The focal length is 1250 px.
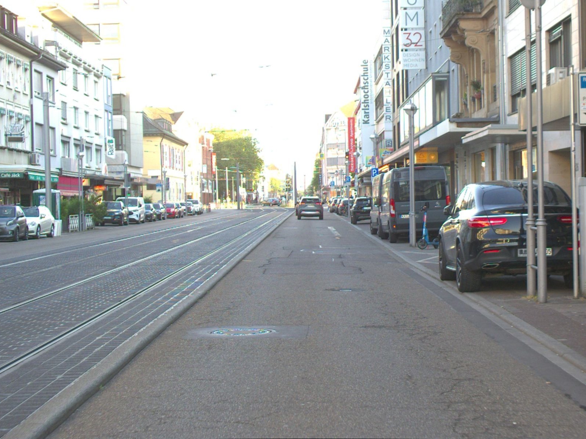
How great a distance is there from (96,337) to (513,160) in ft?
99.6

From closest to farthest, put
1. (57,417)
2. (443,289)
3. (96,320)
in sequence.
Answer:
(57,417) → (96,320) → (443,289)

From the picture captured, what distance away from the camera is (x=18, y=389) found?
31.6 feet

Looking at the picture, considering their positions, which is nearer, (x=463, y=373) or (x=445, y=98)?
(x=463, y=373)

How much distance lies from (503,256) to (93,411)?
34.9 ft

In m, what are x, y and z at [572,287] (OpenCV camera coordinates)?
(4.46, 1.09, 20.00)

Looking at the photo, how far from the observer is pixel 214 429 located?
27.6 feet

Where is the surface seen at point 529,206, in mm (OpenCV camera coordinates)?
(3536, -187, 18696)

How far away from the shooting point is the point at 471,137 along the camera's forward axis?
47.0m

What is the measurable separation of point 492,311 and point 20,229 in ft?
125

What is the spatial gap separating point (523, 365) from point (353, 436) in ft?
12.3

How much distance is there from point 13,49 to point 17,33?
1.31 m

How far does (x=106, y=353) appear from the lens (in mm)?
11642

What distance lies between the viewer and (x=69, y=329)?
1427cm

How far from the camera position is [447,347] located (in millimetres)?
12649

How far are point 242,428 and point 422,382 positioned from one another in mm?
2506

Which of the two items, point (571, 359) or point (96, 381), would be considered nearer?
point (96, 381)

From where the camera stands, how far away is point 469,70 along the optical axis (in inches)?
2116

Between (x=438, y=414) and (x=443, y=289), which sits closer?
(x=438, y=414)

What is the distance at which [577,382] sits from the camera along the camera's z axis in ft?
34.1

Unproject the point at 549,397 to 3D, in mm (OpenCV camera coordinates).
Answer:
(1992, 1375, 9716)

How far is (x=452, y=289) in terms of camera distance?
20.6 m

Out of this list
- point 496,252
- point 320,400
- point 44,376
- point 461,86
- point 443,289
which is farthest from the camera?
point 461,86
